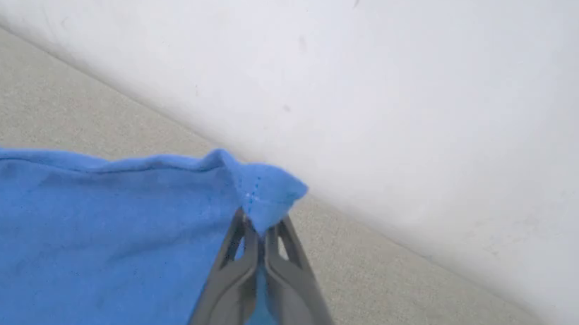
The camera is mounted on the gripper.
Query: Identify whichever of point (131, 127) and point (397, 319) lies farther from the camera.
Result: Point (131, 127)
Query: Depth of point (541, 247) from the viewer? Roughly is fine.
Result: 414 mm
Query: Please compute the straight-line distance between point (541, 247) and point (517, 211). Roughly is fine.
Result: 65 mm
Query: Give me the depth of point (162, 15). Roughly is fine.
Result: 399 mm
